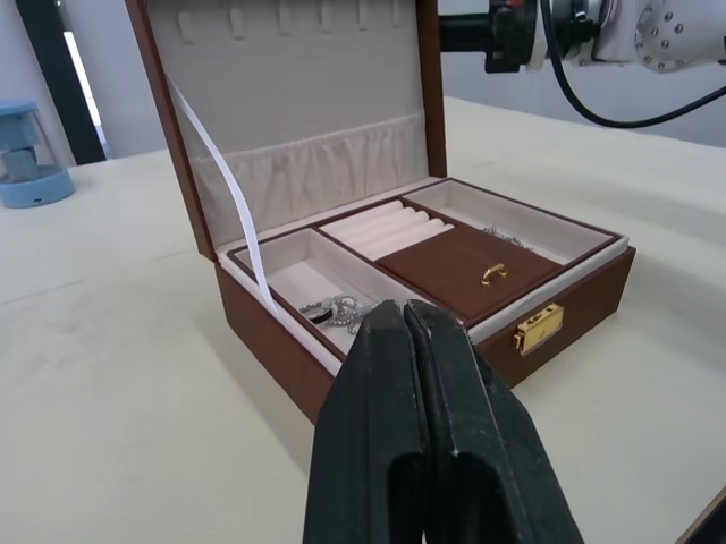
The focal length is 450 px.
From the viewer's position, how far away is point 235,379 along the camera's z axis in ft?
0.903

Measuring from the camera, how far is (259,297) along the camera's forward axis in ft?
0.832

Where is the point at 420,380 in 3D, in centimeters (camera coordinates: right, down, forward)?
(0.9, 1.7, 6.8)

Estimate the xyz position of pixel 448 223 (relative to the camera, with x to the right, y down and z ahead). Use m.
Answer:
(0.066, -0.034, 0.350)

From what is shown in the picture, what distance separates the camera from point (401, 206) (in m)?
0.371

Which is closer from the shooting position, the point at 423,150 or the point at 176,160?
the point at 176,160

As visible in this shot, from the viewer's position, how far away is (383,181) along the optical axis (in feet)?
1.276

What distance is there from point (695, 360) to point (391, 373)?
0.952ft

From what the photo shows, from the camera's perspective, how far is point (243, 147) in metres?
0.307

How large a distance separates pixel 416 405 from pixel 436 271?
226 millimetres

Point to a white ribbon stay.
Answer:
(237, 197)

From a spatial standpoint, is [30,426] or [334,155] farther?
[334,155]

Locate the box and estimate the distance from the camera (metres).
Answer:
(546, 329), 0.248 metres

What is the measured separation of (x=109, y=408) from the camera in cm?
26.2

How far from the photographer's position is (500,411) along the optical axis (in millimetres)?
64

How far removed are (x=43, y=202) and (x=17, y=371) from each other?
13.59 inches

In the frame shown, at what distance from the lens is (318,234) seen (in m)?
0.331

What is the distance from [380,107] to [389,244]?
120mm

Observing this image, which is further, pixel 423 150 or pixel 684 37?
pixel 423 150
